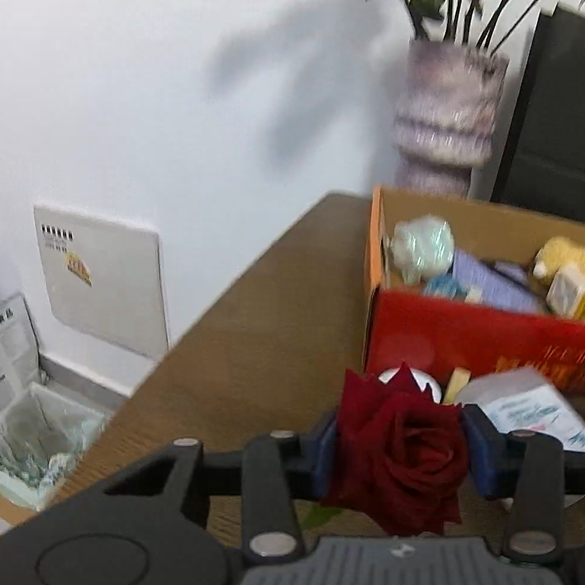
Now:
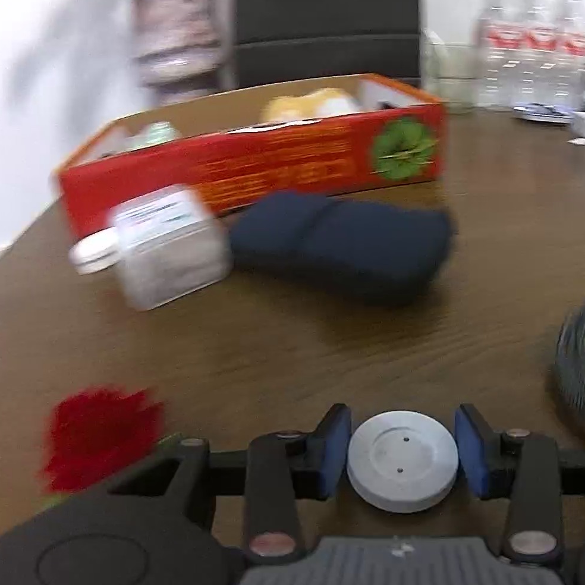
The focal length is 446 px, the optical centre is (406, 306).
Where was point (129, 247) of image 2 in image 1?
hidden
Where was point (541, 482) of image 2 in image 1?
on the gripper
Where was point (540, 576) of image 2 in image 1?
on the gripper
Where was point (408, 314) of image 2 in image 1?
out of view
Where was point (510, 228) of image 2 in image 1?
out of view
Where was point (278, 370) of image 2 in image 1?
out of view
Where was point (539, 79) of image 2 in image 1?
out of view
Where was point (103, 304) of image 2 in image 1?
hidden
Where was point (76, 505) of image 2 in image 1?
on the gripper
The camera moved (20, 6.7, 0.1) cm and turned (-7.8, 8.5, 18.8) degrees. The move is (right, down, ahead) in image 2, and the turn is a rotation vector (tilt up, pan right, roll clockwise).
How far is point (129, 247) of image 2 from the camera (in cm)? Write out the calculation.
Match in image 1: hidden, so can't triangulate
Estimated depth ≈ 21.2 cm
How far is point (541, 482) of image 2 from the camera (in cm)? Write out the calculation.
Match in image 1: it moves with the camera, so can't triangulate
Estimated depth ≈ 7.9 cm
